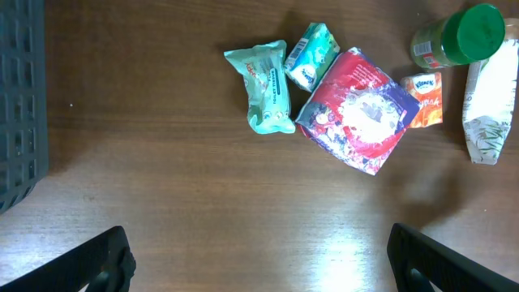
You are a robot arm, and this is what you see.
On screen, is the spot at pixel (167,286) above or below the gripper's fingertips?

Below

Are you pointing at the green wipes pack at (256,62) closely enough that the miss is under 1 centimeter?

No

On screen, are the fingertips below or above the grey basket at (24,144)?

Below

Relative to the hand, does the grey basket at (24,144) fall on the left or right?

Left

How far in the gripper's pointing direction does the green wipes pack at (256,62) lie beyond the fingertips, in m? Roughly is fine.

0.27 meters

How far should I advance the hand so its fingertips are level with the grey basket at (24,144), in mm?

188 millimeters

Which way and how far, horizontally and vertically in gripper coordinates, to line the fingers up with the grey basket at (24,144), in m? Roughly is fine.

Left by 0.26 meters; down by 0.05 meters

